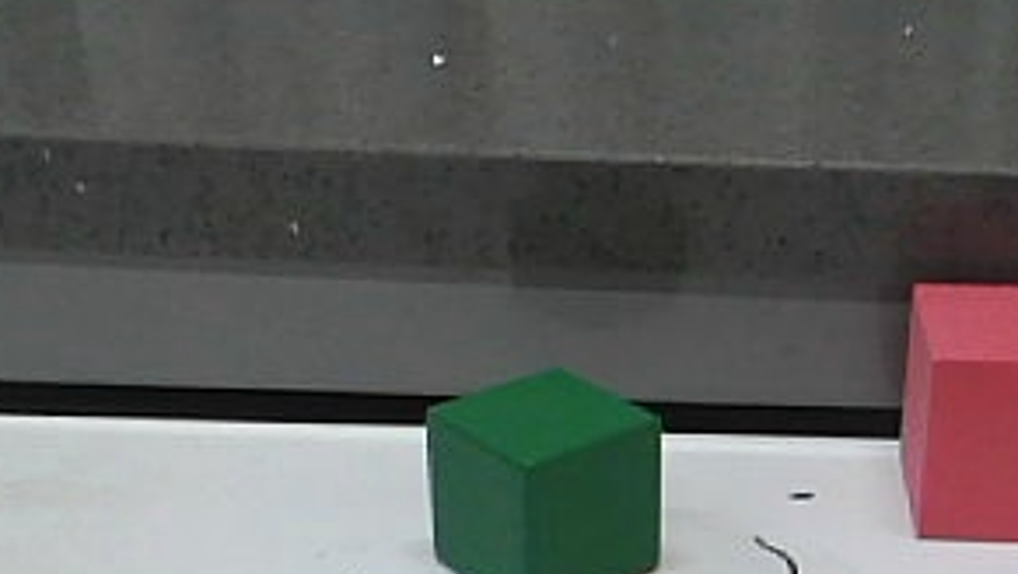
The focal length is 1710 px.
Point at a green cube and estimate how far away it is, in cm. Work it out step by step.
Location: (540, 460)
Edges: (432, 495), (659, 495)
Span in pixels = 659 - 432 = 227 px
Actual span ≈ 6.4 cm
Distance from the camera = focal length * actual span / span in pixels = 1710 * 6.4 / 227 = 48.2 cm
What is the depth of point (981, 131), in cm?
58.4
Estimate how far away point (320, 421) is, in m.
0.589
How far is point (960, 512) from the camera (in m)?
0.518
